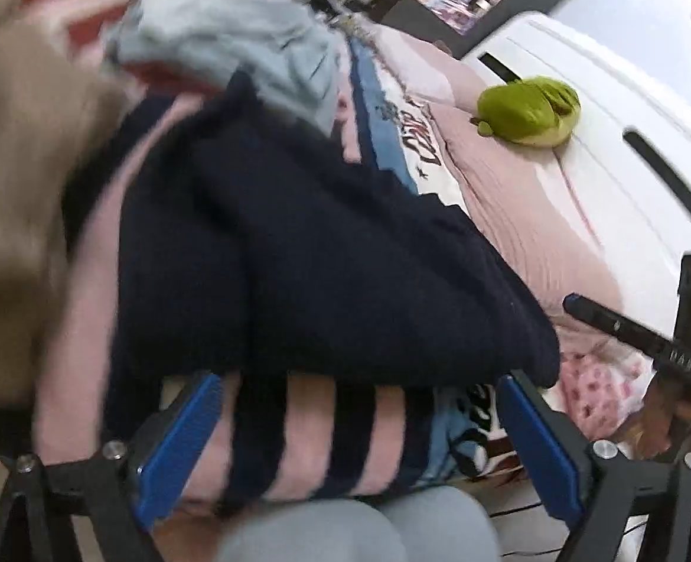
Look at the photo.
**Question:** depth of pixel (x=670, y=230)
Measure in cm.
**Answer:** around 58.1 centimetres

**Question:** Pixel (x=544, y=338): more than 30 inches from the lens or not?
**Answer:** no

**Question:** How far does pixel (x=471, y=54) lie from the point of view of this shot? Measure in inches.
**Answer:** around 52.8 inches

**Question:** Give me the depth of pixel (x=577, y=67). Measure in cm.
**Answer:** around 88.9 centimetres

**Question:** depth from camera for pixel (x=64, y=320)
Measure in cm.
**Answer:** around 14.1 centimetres

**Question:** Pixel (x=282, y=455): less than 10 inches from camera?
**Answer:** yes

